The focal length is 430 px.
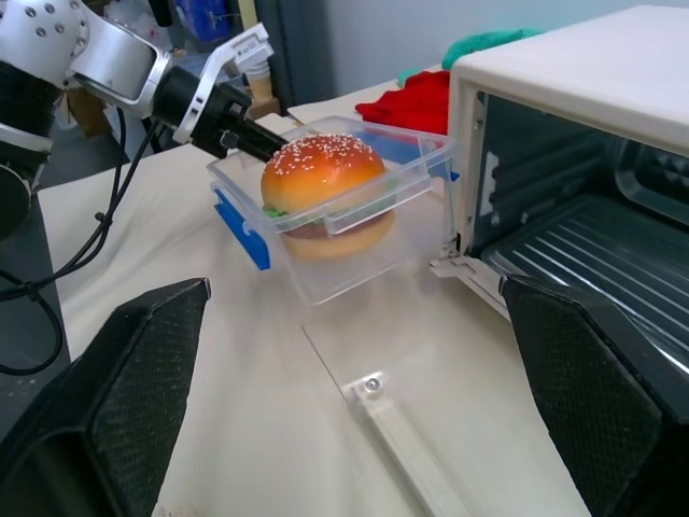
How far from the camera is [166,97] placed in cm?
33.6

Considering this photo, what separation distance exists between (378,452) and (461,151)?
0.678ft

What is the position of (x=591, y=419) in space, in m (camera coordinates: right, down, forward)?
(0.041, 0.027, 0.068)

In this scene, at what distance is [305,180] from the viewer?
0.28 meters

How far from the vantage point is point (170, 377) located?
0.08 m

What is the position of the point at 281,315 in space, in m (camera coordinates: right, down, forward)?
(-0.048, 0.050, 0.360)

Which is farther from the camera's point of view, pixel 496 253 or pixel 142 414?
pixel 496 253

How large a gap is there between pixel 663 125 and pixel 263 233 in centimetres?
20.8

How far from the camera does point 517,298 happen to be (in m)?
0.10

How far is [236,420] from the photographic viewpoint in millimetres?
286

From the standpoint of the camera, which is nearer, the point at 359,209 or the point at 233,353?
the point at 359,209

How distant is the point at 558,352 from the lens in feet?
0.25

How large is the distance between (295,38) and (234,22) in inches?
8.32

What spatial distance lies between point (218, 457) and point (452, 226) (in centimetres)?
23.5

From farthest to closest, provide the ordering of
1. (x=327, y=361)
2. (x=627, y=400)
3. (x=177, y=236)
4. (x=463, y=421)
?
(x=177, y=236), (x=327, y=361), (x=463, y=421), (x=627, y=400)

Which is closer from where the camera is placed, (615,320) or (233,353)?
(615,320)

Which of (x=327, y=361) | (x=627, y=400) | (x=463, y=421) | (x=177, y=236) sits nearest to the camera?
(x=627, y=400)

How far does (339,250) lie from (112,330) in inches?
8.66

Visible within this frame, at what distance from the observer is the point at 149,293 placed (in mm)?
81

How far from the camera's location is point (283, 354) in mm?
326

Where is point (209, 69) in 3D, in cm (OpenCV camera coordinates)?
(-10.5, -15.2, 34.5)

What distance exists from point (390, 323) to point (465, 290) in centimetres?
7.2

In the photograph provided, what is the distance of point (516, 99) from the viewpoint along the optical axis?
0.810 ft
